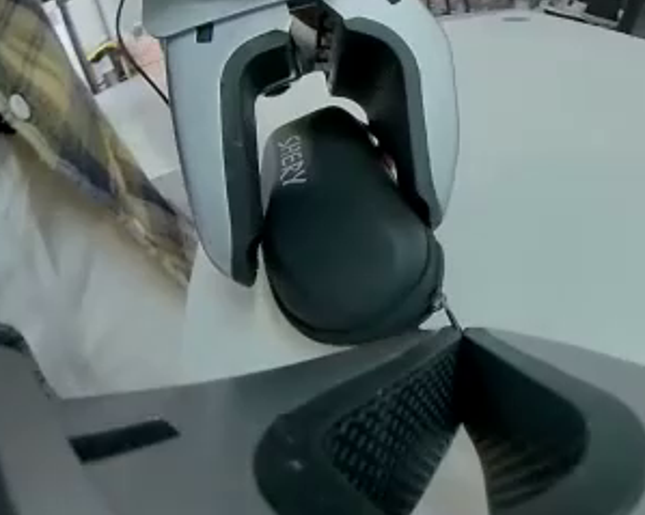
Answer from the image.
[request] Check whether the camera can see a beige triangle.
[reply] No
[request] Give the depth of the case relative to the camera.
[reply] 12.2 cm
